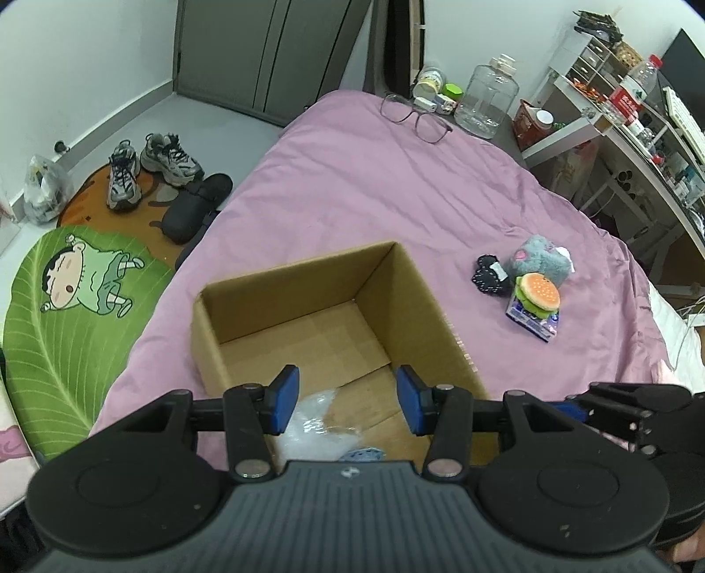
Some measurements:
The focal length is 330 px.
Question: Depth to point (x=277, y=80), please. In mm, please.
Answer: 1070

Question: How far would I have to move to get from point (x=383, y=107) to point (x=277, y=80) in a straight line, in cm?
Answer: 80.7

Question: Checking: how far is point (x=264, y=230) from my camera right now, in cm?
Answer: 32.9

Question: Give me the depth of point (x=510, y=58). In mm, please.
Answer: 559

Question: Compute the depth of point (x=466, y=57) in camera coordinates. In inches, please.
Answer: 32.4

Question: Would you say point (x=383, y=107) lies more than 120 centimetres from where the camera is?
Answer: No

